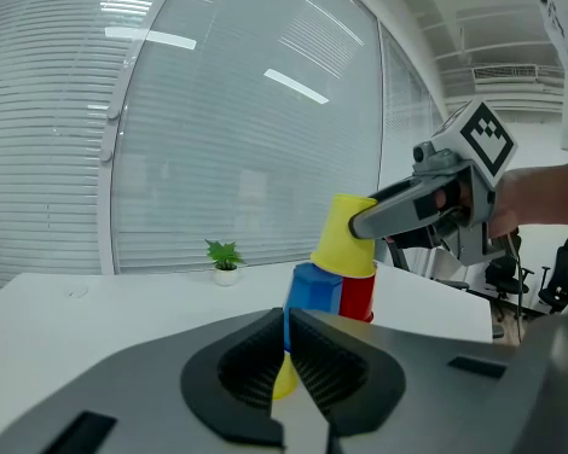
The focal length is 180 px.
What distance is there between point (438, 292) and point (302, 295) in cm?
60.2

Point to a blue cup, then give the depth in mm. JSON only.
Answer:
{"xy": [313, 286], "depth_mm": 150}

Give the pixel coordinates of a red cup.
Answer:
(357, 294)

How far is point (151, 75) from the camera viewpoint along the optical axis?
1.001 ft

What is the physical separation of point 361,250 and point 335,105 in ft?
2.390

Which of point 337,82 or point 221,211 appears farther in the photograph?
point 337,82

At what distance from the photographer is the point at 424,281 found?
559 mm

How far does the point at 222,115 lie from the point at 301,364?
545 millimetres

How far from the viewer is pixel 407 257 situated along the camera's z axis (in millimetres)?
1544

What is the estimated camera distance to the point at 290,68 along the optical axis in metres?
0.509

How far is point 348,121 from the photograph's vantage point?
710 millimetres

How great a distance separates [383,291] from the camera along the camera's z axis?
18.77 inches

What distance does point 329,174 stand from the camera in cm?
69.8

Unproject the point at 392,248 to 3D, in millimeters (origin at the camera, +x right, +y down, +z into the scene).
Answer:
(475, 95, 732)

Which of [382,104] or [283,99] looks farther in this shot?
[382,104]

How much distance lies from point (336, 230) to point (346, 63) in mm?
928

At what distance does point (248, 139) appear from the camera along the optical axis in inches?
19.35

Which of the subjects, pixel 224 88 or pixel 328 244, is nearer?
pixel 328 244

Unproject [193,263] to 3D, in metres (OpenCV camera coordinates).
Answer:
(-0.249, 0.103, 0.470)
